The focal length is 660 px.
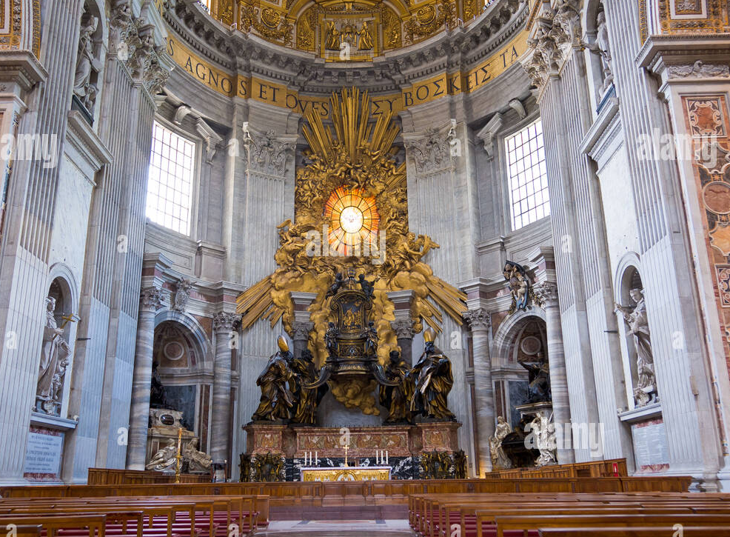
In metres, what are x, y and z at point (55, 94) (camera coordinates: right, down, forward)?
(-4.80, -2.70, 10.09)

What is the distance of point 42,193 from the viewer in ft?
31.5

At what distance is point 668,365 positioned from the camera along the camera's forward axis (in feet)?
28.8

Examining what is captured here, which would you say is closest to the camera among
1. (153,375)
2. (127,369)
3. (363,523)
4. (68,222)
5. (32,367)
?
(363,523)

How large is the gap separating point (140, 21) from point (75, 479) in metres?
9.53

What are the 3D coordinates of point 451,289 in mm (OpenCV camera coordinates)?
(2381, 573, 18072)

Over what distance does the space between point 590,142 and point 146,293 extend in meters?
9.87

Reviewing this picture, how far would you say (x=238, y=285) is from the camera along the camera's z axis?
17791 millimetres

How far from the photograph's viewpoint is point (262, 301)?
59.4ft

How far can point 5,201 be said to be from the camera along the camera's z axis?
8.91 m

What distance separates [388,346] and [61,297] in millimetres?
9320

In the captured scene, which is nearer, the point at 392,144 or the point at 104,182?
the point at 104,182

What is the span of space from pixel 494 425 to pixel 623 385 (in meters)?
5.99

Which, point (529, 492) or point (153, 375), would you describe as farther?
point (153, 375)

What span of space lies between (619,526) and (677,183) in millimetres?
7586

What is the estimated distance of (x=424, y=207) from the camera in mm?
19499

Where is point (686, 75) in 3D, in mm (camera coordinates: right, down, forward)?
(4479, -2680, 9323)

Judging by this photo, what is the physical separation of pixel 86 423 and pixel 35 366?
95.3 inches

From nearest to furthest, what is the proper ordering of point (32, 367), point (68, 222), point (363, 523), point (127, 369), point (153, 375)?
point (363, 523), point (32, 367), point (68, 222), point (127, 369), point (153, 375)

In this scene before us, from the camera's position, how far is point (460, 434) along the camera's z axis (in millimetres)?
16825

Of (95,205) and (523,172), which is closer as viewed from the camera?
(95,205)

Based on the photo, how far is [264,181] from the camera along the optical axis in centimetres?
1933

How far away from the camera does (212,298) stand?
17.5 m
